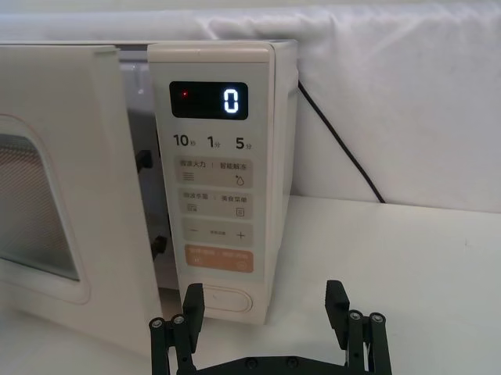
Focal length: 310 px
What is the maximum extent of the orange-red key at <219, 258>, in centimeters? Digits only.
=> 5.8
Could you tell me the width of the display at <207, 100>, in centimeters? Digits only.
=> 2.3
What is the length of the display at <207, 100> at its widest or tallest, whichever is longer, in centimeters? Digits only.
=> 5.2
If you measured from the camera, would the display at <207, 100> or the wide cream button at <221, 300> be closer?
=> display
